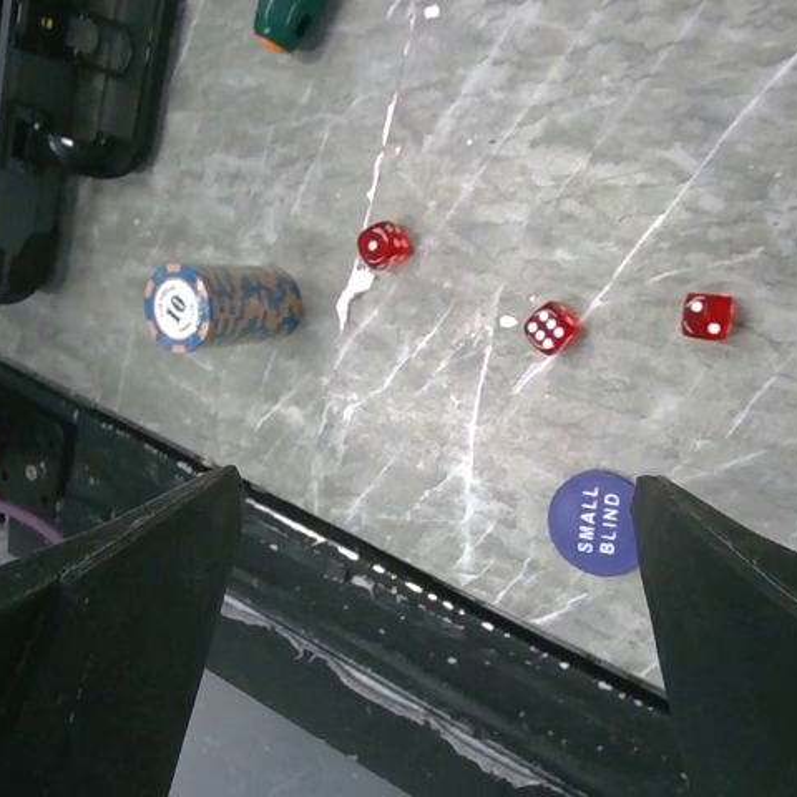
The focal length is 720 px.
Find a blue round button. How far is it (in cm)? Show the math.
Pixel: (586, 515)
Edges: (589, 472), (594, 573)
Size in the image = sqrt((594 - 589)**2 + (573 - 472)**2) = 101 px
True size ~ 4.6 cm
Depth = focal length * true size / size in the image = 720 * 4.6 / 101 = 32.8 cm
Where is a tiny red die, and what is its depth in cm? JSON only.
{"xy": [709, 308], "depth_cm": 27.7}
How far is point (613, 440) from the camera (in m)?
0.32
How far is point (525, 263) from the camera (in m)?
0.32
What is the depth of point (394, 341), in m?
0.35
